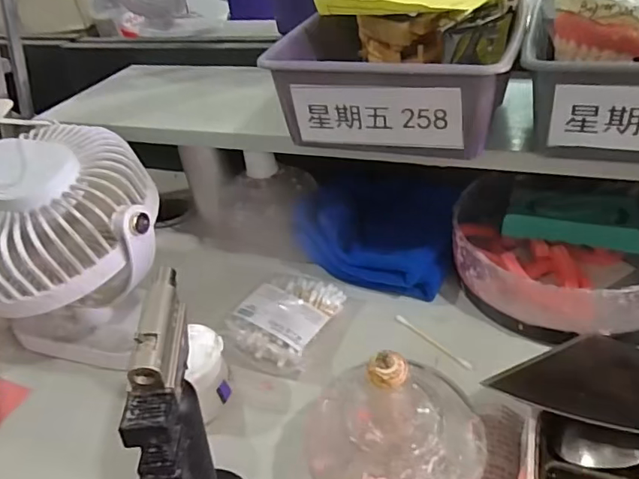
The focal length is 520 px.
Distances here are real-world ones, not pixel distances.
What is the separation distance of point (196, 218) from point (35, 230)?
24.3 centimetres

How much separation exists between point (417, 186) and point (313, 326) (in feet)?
0.708

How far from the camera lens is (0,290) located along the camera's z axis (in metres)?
0.339

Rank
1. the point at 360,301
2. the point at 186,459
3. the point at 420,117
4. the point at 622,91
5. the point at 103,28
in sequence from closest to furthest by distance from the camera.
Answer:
the point at 186,459 < the point at 622,91 < the point at 420,117 < the point at 360,301 < the point at 103,28

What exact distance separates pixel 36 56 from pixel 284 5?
297 mm

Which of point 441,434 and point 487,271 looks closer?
point 441,434

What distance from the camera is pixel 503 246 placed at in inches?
18.18

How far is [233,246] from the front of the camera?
1.686 ft

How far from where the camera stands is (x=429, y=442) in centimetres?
26.1

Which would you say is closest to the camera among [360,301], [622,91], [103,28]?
[622,91]

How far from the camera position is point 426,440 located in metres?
0.262

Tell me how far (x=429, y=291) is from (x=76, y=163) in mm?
283

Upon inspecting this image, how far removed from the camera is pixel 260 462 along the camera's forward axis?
1.100ft

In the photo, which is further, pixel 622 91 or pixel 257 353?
pixel 257 353

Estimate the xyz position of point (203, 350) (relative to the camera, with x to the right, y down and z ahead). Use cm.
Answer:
(-7.6, 7.2, 34.7)

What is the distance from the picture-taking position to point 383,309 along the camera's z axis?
16.75 inches

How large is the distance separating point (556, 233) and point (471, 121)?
0.171 metres

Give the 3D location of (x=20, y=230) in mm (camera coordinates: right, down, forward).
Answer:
(-188, -6, 334)

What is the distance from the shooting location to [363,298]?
0.435 meters

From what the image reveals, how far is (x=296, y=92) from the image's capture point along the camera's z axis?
13.66 inches

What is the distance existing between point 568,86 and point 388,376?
191mm

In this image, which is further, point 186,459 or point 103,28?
point 103,28

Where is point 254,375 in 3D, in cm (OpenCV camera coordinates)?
(-4.7, 9.9, 38.9)
